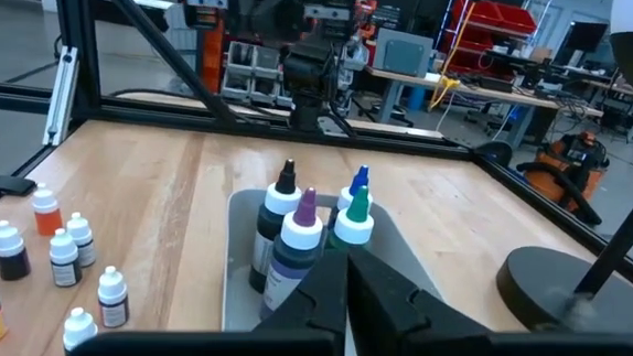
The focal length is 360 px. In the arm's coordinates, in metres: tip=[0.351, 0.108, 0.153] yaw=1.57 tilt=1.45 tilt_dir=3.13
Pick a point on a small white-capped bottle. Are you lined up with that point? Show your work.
Small white-capped bottle: pixel (77, 224)
Going straight down, the gripper lands: below the image
Error right in the image ~ -0.184 m
Error up in the image ~ 0.153 m
Image right, in the arm's axes = (cos(yaw), sin(yaw)) = (cos(1.57), sin(1.57)) = (0.001, 1.000)
Image up, in the arm's axes = (-sin(yaw), cos(yaw)) = (-1.000, 0.001)
Move = error right * image right + error up * image up = -0.184 * (0.001, 1.000) + 0.153 * (-1.000, 0.001) = (-0.153, -0.184) m
Target = tip + move = (0.351, 0.108) + (-0.153, -0.184) = (0.198, -0.076) m
Length of the move = sqrt((-0.153)**2 + (-0.184)**2) = 0.239 m
Lined up (within 0.02 m)? 0.239 >= 0.02, so no
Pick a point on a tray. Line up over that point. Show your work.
Tray: pixel (388, 245)
Going straight down, the gripper lands: below the image
Error right in the image ~ 0.068 m
Error up in the image ~ 0.159 m
Image right, in the arm's axes = (cos(yaw), sin(yaw)) = (cos(1.57), sin(1.57)) = (0.001, 1.000)
Image up, in the arm's axes = (-sin(yaw), cos(yaw)) = (-1.000, 0.001)
Move = error right * image right + error up * image up = 0.068 * (0.001, 1.000) + 0.159 * (-1.000, 0.001) = (-0.159, 0.068) m
Target = tip + move = (0.351, 0.108) + (-0.159, 0.068) = (0.192, 0.176) m
Length of the move = sqrt((-0.159)**2 + 0.068**2) = 0.173 m
Lined up to begin with (within 0.02 m)? 0.173 >= 0.02, so no
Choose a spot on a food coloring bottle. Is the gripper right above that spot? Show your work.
Food coloring bottle: pixel (282, 195)
Going straight down, the gripper lands: below the image
Error right in the image ~ -0.024 m
Error up in the image ~ 0.149 m
Image right, in the arm's axes = (cos(yaw), sin(yaw)) = (cos(1.57), sin(1.57)) = (0.001, 1.000)
Image up, in the arm's axes = (-sin(yaw), cos(yaw)) = (-1.000, 0.001)
Move = error right * image right + error up * image up = -0.024 * (0.001, 1.000) + 0.149 * (-1.000, 0.001) = (-0.149, -0.024) m
Target = tip + move = (0.351, 0.108) + (-0.149, -0.024) = (0.202, 0.084) m
Length of the move = sqrt((-0.149)**2 + (-0.024)**2) = 0.151 m
Lined up (within 0.02 m)? 0.151 >= 0.02, so no
